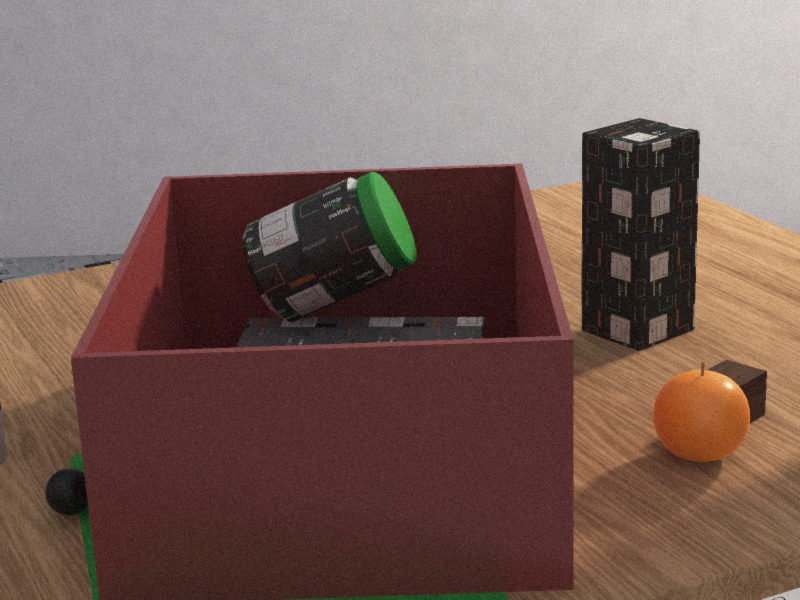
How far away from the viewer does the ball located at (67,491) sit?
~1.1 meters.
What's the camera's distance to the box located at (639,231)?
~1.3 meters.
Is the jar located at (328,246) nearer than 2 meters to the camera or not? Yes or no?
Yes.
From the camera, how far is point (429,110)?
~3.8 meters.
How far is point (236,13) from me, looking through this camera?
~3.7 meters.
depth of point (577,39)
~3.7 meters.
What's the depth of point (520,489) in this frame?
~1.0 meters.
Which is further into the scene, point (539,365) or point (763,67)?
Point (763,67).
